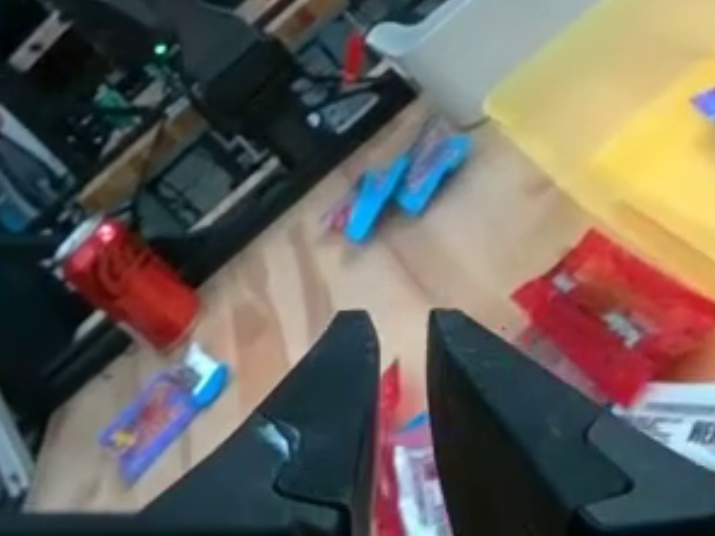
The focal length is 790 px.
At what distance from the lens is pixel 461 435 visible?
93 millimetres

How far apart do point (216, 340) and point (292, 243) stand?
0.10 meters

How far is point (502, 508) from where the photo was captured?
80mm

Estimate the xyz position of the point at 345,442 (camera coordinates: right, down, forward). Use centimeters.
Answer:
(-0.1, 1.5, 7.1)

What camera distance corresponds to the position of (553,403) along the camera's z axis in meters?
0.08

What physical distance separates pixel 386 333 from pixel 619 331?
0.573 ft

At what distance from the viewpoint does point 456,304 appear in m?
0.44

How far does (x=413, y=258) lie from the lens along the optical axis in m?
0.51

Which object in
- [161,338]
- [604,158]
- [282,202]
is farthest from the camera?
[282,202]

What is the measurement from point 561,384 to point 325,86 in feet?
2.38

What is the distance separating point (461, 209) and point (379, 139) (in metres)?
0.22

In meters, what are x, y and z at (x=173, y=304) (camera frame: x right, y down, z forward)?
(-0.156, 0.030, 0.670)

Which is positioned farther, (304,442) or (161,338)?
(161,338)

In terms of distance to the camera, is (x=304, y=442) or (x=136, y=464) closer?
(x=304, y=442)

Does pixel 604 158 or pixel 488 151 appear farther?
pixel 488 151

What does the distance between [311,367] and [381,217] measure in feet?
1.65

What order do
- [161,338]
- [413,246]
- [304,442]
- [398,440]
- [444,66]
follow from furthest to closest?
1. [161,338]
2. [444,66]
3. [413,246]
4. [398,440]
5. [304,442]

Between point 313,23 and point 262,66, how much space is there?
113.6 cm

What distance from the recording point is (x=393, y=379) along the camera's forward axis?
42.1cm

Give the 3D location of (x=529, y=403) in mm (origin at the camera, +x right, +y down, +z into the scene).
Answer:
(17, 13, 79)

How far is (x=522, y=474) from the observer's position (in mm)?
74

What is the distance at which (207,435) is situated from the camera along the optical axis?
0.52 metres

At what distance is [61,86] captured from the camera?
0.40 metres
